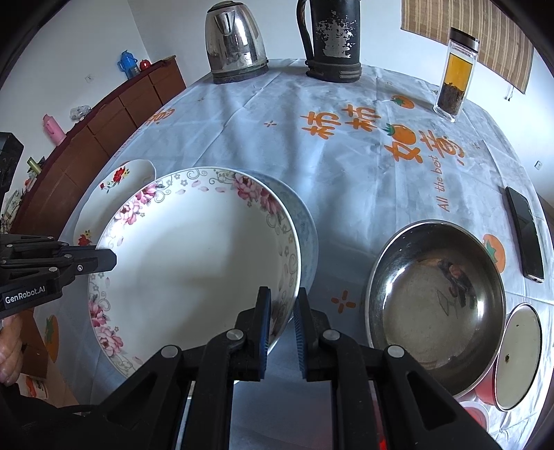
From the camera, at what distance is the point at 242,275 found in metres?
0.149

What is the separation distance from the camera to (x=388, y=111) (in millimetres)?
302

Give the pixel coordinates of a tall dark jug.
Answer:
(332, 42)

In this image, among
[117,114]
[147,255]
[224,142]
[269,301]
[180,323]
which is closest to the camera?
[269,301]

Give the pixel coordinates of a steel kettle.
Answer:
(235, 45)

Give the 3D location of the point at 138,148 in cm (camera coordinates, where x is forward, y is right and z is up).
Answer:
(34.2, -29.2, 18.6)

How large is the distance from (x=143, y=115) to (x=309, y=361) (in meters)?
2.345

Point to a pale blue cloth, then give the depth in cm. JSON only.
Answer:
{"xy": [277, 145], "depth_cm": 27.1}

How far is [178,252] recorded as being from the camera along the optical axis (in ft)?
0.536

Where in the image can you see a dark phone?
(525, 234)

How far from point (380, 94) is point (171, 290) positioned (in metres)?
0.497

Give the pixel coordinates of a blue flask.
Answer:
(126,64)

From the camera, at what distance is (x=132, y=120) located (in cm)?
142.4

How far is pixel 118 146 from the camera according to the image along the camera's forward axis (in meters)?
1.402

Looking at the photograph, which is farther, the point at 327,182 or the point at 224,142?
the point at 224,142

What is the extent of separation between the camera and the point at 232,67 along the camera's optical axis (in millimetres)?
410

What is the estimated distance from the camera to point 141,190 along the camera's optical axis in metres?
0.160

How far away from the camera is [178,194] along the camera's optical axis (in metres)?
0.173

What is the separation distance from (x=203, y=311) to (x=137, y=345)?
0.065 meters

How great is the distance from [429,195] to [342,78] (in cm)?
34.7

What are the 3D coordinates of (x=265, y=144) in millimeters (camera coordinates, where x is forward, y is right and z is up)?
(277, -20, 131)

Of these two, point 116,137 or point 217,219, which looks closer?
point 217,219

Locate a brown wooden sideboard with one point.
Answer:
[104, 121]
